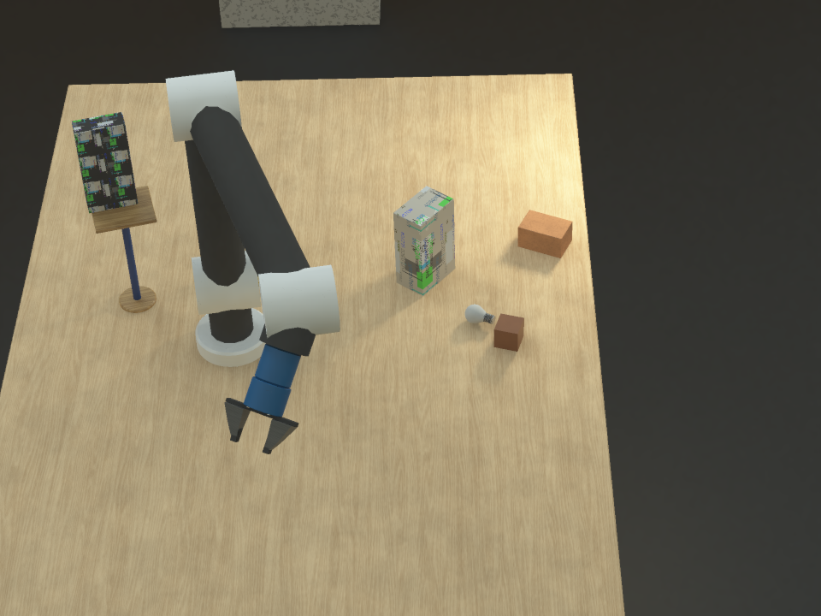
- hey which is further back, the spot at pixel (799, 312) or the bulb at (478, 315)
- Out of the spot at pixel (799, 312) and the bulb at (478, 315), the one further from the camera is the spot at pixel (799, 312).
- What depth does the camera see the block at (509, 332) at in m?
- The z-distance from the camera to the block at (509, 332) is 3.40 m.
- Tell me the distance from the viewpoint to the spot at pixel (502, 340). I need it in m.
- The distance between the lens and the spot at pixel (502, 340) is 3.42 m.
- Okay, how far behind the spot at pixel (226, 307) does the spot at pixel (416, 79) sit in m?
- From the camera, the spot at pixel (416, 79) is more distant than the spot at pixel (226, 307) by 0.68 m.
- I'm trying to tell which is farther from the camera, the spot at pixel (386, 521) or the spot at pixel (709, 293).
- From the camera's viewpoint, the farther of the spot at pixel (386, 521) and the spot at pixel (709, 293) is the spot at pixel (709, 293).
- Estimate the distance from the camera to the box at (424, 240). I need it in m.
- From the lens, the box at (424, 240) is about 3.46 m away.
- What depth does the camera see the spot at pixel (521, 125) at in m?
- In camera coordinates, the spot at pixel (521, 125) has a depth of 3.90 m.
